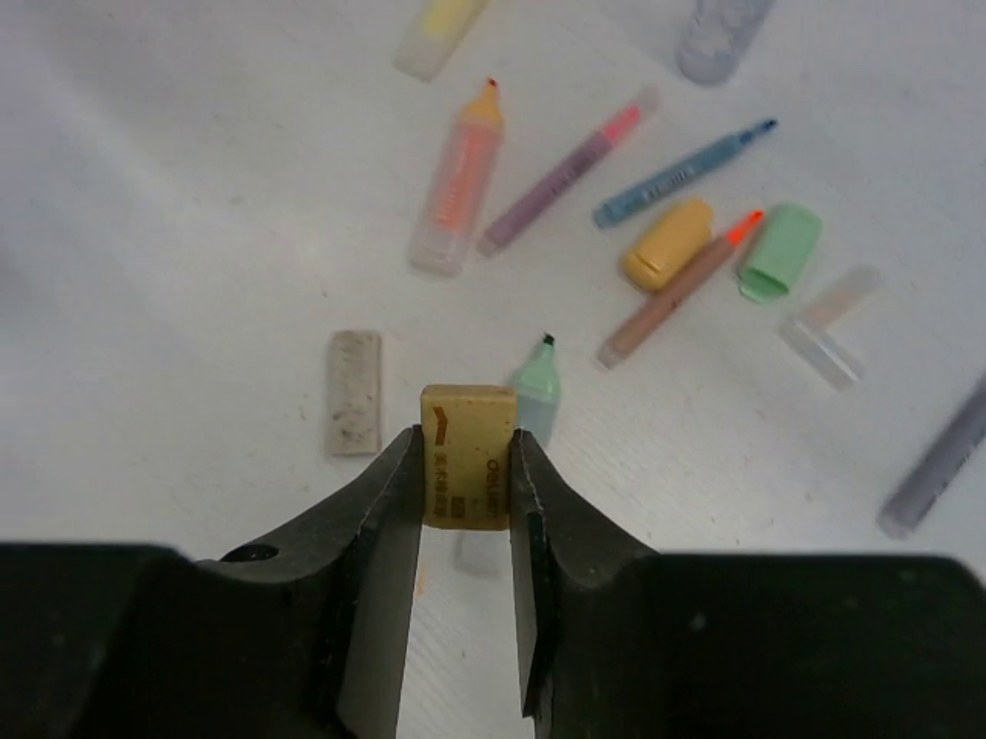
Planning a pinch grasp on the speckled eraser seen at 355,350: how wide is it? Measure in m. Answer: 0.021 metres wide.
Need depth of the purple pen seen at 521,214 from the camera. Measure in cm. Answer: Depth: 28.0 centimetres.
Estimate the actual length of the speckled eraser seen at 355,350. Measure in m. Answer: 0.054 metres or so.
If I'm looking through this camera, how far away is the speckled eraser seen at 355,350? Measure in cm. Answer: About 26.3 centimetres.
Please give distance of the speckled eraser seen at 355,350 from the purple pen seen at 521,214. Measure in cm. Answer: ~9.9 centimetres
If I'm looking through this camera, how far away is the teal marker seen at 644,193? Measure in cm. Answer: That's 28.3 centimetres.
